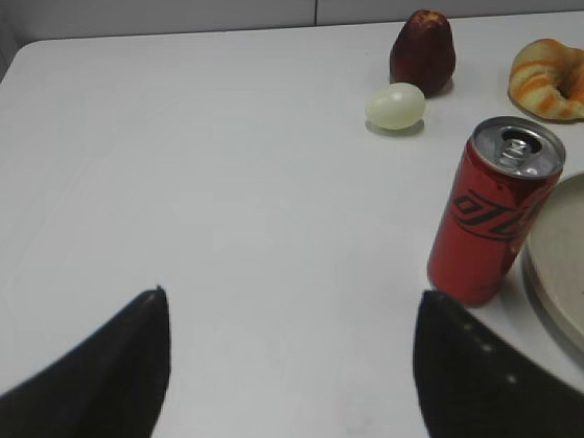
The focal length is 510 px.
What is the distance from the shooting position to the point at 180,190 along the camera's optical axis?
0.478m

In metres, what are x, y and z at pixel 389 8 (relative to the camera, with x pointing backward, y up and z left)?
(-0.666, 0.276, -0.128)

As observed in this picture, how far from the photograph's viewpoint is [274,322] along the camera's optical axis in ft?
1.280

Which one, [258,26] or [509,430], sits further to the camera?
[258,26]

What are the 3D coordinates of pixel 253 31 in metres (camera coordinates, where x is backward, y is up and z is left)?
(-0.666, 0.247, 0.051)

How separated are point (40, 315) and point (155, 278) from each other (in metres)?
0.087

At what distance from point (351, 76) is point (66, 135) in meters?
0.324

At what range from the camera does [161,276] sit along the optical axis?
0.416 m

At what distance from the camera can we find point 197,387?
0.358 m

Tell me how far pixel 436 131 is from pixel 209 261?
10.92 inches

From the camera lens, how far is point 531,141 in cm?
32.1

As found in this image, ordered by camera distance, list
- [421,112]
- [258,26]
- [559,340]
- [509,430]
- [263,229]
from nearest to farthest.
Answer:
[509,430], [559,340], [263,229], [421,112], [258,26]

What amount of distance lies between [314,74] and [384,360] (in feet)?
1.177

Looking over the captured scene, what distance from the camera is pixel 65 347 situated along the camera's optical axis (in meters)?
0.376

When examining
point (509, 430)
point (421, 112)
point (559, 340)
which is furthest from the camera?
point (421, 112)

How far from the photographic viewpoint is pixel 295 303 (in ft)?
1.314

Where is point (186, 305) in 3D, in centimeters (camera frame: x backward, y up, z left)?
(-39.9, -6.7, 8.2)

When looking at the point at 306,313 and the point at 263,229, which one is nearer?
the point at 306,313

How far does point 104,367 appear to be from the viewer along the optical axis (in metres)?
0.085

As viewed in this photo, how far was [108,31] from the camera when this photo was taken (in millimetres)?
645

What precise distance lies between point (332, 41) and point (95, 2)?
29.7 cm

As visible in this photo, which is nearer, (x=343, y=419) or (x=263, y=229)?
(x=343, y=419)

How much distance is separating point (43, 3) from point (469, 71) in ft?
1.704
